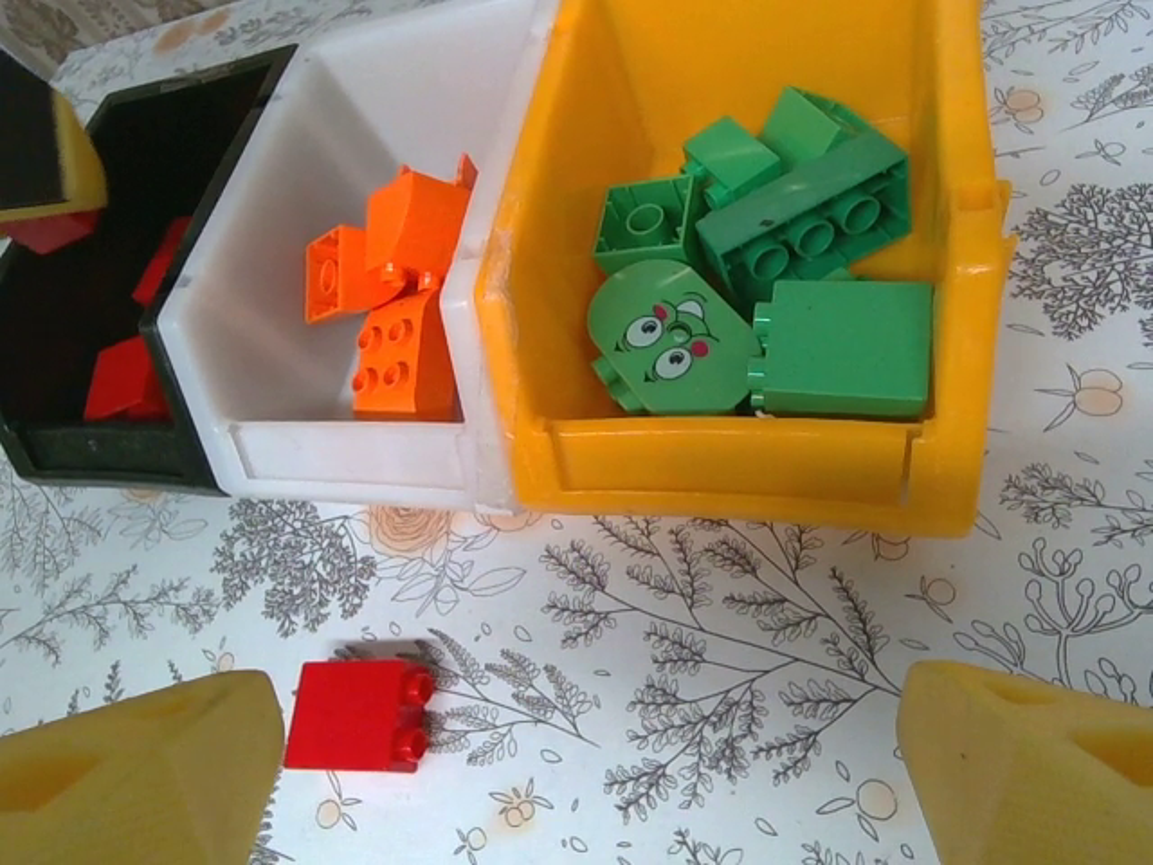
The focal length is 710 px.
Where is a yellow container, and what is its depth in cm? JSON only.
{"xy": [638, 72], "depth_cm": 25.1}
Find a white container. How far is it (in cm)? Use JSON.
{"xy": [422, 89], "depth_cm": 28.2}
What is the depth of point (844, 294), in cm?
17.7
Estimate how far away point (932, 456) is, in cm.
15.9
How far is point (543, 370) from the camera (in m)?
0.20
